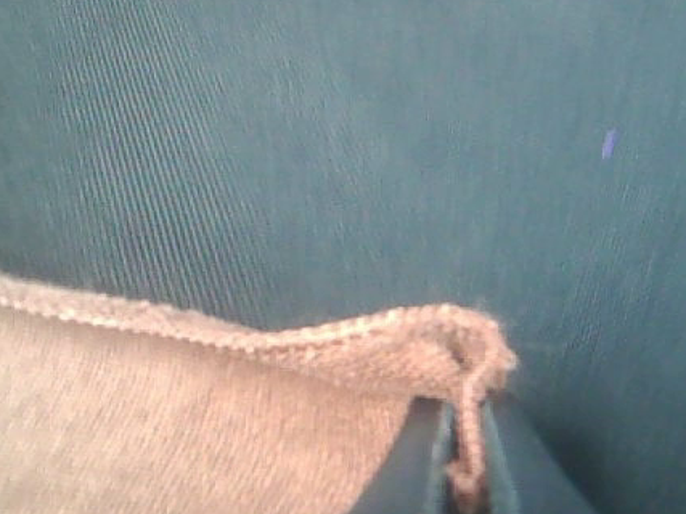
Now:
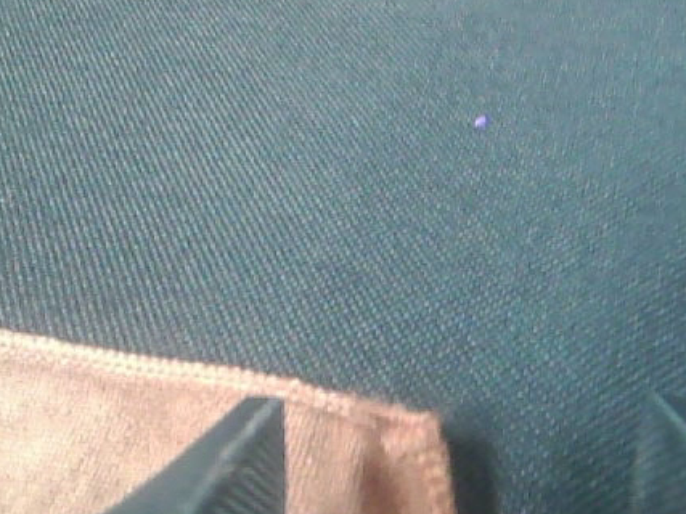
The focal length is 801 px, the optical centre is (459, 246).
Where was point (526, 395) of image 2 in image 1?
[639, 394]
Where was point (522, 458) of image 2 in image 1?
[635, 449]
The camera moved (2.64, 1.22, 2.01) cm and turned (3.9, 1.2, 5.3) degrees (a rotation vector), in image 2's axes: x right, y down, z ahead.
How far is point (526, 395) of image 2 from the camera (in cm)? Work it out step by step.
In image 1: (639, 394)
Lens distortion: small
Without the rotation = (639, 394) rotated by (-3.9, -1.2, -5.3) degrees = (639, 433)
Shift in x = 639 - 526 = 113 px
Pixels from centre = 639 - 459 = 180 px
Depth = (focal length · move right - pixels from centre · move ahead) / shift = (801 · 2.64 - 180 · 2.01) / 113 = (2114.64 - 361.8) / 113 = 1752.84 / 113 = 15.5 cm
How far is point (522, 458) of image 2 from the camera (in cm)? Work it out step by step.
In image 1: (635, 449)
Lens distortion: small
Without the rotation = (635, 449) rotated by (-3.9, -1.2, -5.3) degrees = (641, 490)
Shift in x = 641 - 522 = 119 px
Pixels from centre = 641 - 459 = 182 px
Depth = (focal length · move right - pixels from centre · move ahead) / shift = (801 · 2.64 - 182 · 2.01) / 119 = (2114.64 - 365.82) / 119 = 1748.82 / 119 = 14.7 cm
